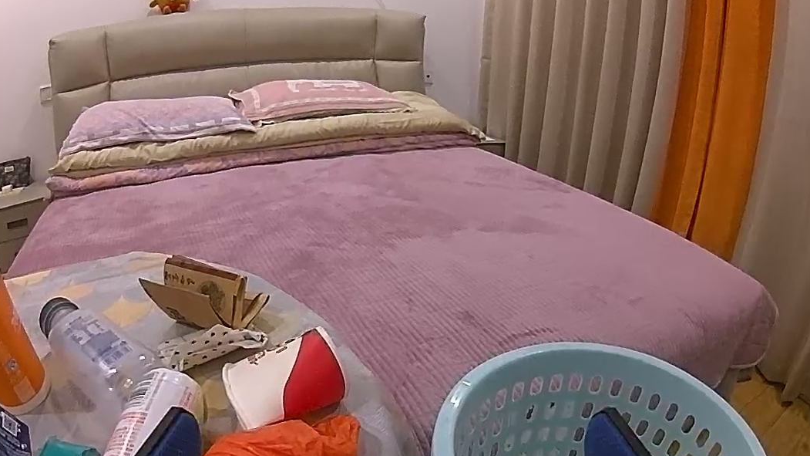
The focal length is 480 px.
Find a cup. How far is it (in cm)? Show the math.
Location: (297, 378)
Endpoints: (231, 406), (338, 360)
Size in the image = sqrt((338 - 231)^2 + (406 - 360)^2) = 116 px
Physical size ≈ 6.8 cm
Distance = focal length * physical size / size in the image = 480 * 6.8 / 116 = 28.1 cm
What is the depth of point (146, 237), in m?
1.011
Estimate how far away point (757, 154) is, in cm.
131.4
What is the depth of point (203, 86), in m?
1.842
